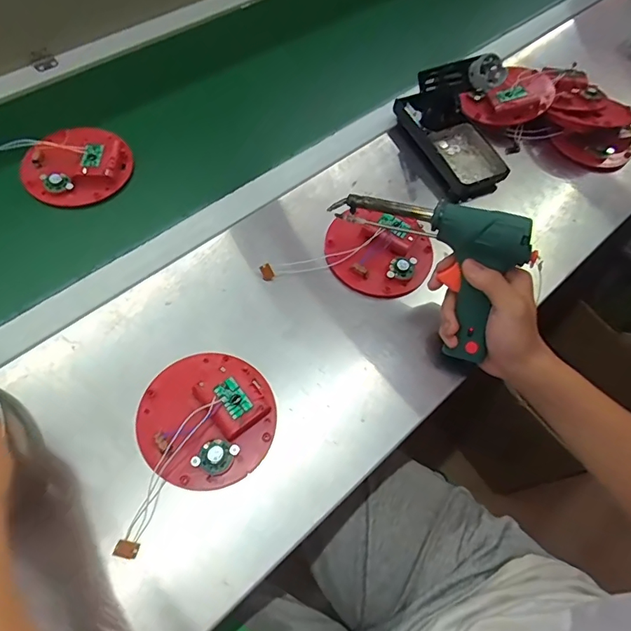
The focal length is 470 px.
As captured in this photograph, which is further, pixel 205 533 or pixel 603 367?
pixel 603 367

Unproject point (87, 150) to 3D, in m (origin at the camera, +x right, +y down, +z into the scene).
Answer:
(-0.270, -0.196, 0.552)

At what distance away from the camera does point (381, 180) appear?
1.980ft

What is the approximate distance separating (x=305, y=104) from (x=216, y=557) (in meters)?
0.998

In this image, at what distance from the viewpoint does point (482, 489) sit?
1.191 metres

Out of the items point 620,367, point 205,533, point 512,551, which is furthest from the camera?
point 620,367

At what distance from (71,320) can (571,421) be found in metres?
0.494

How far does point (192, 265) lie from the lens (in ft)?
1.665

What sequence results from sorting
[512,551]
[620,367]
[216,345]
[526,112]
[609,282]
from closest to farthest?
[216,345], [512,551], [526,112], [609,282], [620,367]

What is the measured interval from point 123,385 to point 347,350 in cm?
21.7

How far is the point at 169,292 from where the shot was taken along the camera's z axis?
48.8 cm

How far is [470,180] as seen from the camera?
598 mm

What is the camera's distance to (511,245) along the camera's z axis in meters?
0.410

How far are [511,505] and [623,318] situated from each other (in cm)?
53.0

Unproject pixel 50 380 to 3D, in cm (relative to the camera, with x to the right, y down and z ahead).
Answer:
(-24.8, 6.1, 43.6)

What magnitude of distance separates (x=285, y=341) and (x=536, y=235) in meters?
0.343

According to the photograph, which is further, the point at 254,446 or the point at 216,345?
the point at 216,345

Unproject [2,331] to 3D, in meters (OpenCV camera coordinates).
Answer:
(-0.293, 0.015, 0.437)

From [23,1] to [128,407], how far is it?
38.66 inches

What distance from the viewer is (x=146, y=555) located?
0.375m

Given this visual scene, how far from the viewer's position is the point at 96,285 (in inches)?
19.14

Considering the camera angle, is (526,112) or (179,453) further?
(526,112)

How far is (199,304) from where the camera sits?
1.585ft
